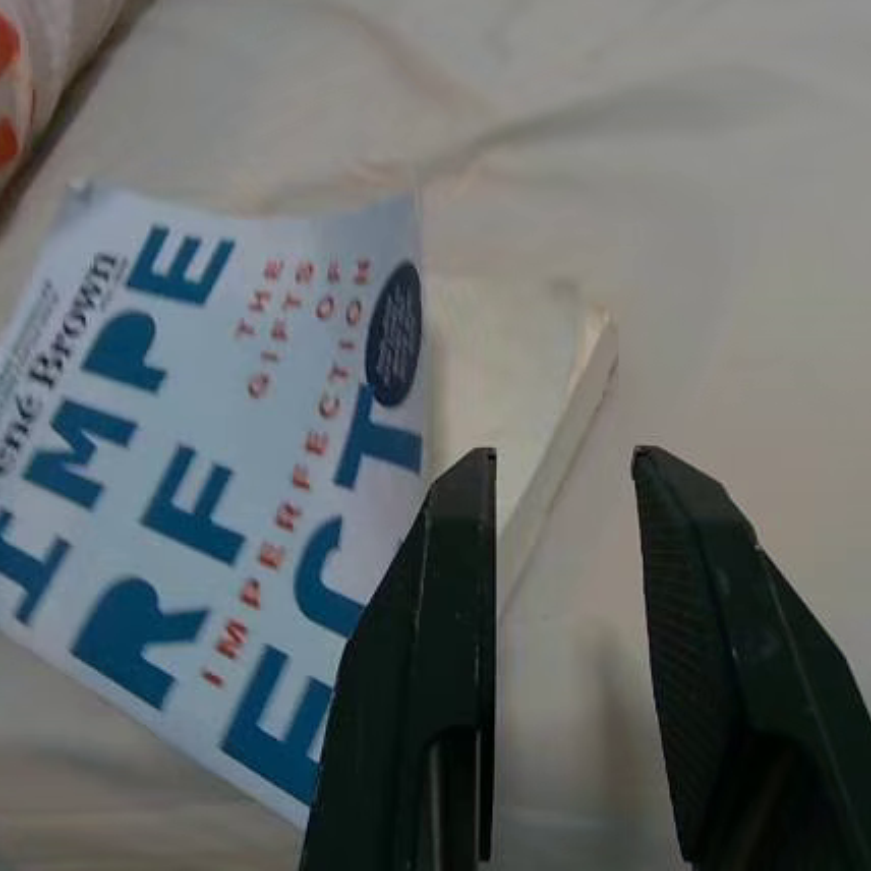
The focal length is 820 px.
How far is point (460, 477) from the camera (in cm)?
10.2
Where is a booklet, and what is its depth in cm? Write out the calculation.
Position in the image: (178, 499)
Edge pixels: (104, 694), (274, 219)
Size in pixels = sqrt((274 - 104)^2 + (694 - 219)^2) = 505 px
Physical size: about 14.7 cm
Depth = focal length * physical size / size in pixels = 820 * 14.7 / 505 = 23.9 cm
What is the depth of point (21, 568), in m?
0.243
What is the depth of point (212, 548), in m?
0.214
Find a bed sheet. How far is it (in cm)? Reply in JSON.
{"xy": [821, 133], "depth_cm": 27.4}
